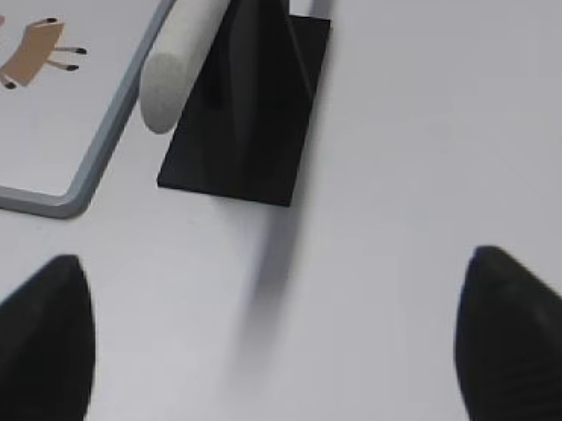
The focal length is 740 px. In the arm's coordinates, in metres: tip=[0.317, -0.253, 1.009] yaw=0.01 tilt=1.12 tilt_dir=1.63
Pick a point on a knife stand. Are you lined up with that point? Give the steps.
Knife stand: pixel (256, 77)
Where the gripper would land, going straight down: below the picture
Gap right in the picture ≈ -0.026 m
Gap up in the picture ≈ 0.246 m
Picture right, in the arm's axes = (cos(yaw), sin(yaw)) = (cos(0.01), sin(0.01)) = (1.000, 0.010)
Picture up, in the arm's axes = (-sin(yaw), cos(yaw)) = (-0.010, 1.000)
Move = gap right × picture right + gap up × picture up = -0.026 × (1.000, 0.010) + 0.246 × (-0.010, 1.000) = (-0.028, 0.246) m
Goal = tip + move = (0.317, -0.253) + (-0.028, 0.246) = (0.289, -0.007) m
Length of the move = √((-0.028)² + 0.246²) = 0.248 m
Lined up (within 0.02 m)? 0.248 ≥ 0.02, so no
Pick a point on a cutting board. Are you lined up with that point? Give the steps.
Cutting board: pixel (126, 109)
Where the gripper would land, going straight down: below the picture
Gap right in the picture ≈ -0.112 m
Gap up in the picture ≈ 0.266 m
Picture right, in the arm's axes = (cos(yaw), sin(yaw)) = (cos(0.01), sin(0.01)) = (1.000, 0.010)
Picture up, in the arm's axes = (-sin(yaw), cos(yaw)) = (-0.010, 1.000)
Move = gap right × picture right + gap up × picture up = -0.112 × (1.000, 0.010) + 0.266 × (-0.010, 1.000) = (-0.115, 0.265) m
Goal = tip + move = (0.317, -0.253) + (-0.115, 0.265) = (0.202, 0.012) m
Length of the move = √((-0.115)² + 0.265²) = 0.289 m
Lined up (within 0.02 m)? 0.289 ≥ 0.02, so no
